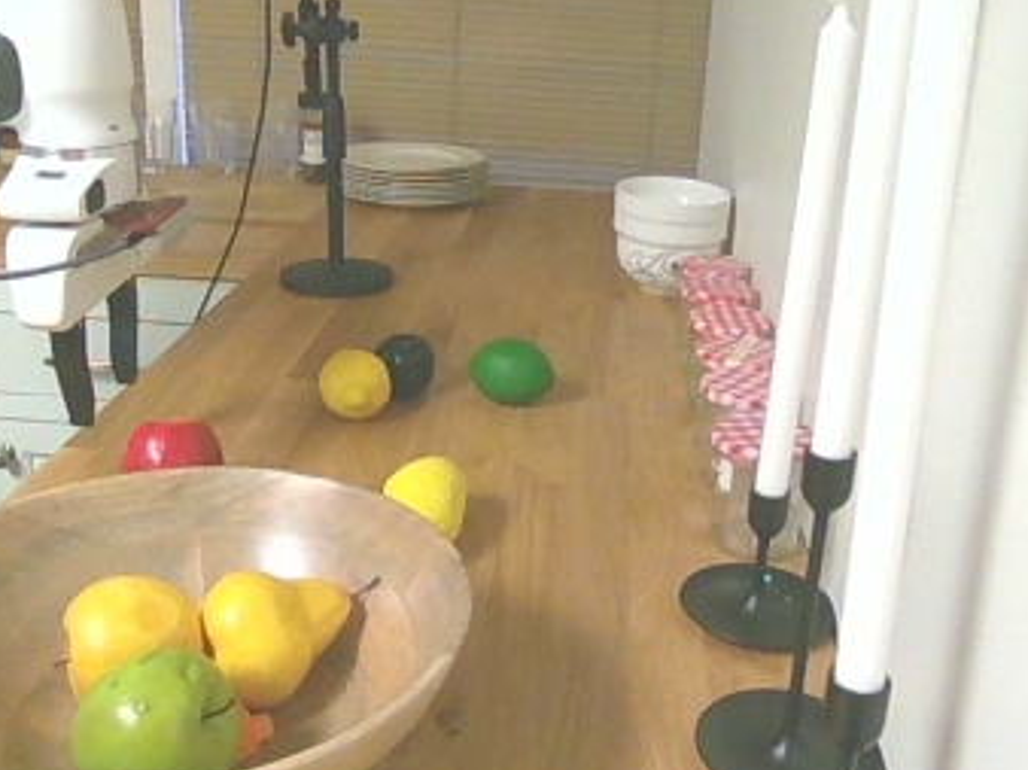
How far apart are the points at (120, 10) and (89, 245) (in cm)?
17.7
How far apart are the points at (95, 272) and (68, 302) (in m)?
0.053
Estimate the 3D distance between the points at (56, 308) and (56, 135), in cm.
12.9
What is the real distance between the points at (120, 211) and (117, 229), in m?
0.036
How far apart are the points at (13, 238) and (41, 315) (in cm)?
5.7
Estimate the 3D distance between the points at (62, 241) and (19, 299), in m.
0.054
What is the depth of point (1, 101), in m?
0.853
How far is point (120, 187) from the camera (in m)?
0.898
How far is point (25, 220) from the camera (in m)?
0.848
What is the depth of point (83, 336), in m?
0.916
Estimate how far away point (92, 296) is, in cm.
91.1
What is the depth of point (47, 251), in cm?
84.6
